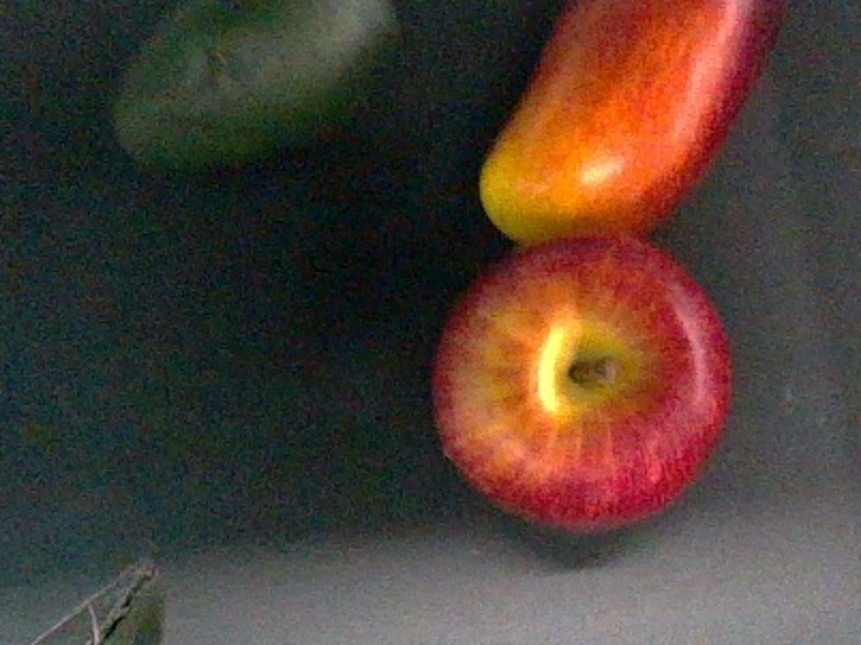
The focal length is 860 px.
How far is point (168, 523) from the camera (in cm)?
26.9
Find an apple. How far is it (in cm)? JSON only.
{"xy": [583, 382], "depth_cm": 20.7}
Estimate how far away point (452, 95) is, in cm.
29.3
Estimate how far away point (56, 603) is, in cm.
26.6
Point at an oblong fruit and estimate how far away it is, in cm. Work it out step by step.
Location: (637, 86)
Endpoints: (548, 43), (724, 137)
Apparent size = √((724 − 548)² + (137 − 43)²) = 200 px
Physical size ≈ 5.9 cm
Distance from the camera = focal length × physical size ÷ apparent size = 860 × 5.9 ÷ 200 = 25.4 cm
